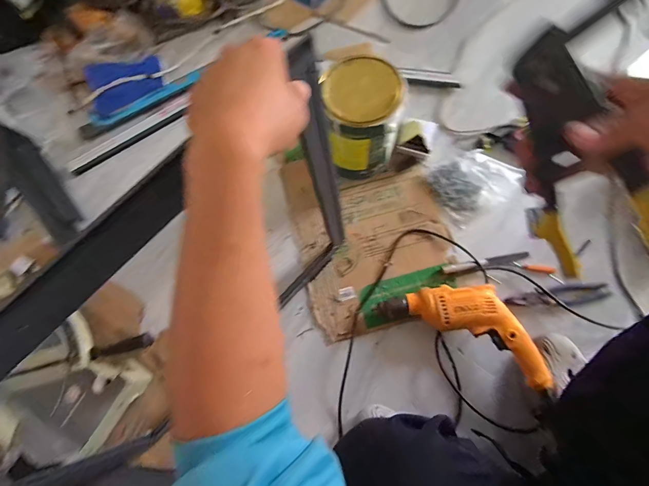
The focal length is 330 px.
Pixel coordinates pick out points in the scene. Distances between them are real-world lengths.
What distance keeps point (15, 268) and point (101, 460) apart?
0.514 metres

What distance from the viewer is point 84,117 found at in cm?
89.1

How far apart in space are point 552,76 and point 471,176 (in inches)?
21.00

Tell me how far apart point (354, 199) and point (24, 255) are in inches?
31.43

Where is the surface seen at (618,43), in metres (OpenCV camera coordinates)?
(0.852, -0.578, 0.943)

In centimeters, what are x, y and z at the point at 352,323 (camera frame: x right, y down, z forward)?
(5.9, 16.8, 68.2)

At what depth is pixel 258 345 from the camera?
21.2cm

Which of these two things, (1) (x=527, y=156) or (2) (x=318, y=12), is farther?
(2) (x=318, y=12)

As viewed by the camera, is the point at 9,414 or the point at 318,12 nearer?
the point at 9,414

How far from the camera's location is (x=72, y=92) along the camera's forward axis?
0.899 m

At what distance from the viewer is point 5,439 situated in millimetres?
536

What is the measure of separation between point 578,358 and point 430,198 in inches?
16.49

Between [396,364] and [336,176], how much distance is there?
17.37 inches

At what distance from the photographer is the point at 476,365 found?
65.0 centimetres

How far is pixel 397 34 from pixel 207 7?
1.794 feet

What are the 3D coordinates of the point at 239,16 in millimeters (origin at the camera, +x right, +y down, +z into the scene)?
(-252, -668, 959)

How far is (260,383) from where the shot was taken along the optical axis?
0.217 meters

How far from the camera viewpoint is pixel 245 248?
20.5 cm

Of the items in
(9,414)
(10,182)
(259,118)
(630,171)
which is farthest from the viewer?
(10,182)

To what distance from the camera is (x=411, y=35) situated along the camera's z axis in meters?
0.868

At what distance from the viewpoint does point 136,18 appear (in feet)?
3.015

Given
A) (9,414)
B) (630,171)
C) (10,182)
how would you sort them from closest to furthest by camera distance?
(630,171), (9,414), (10,182)

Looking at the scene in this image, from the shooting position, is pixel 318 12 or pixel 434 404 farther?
pixel 318 12
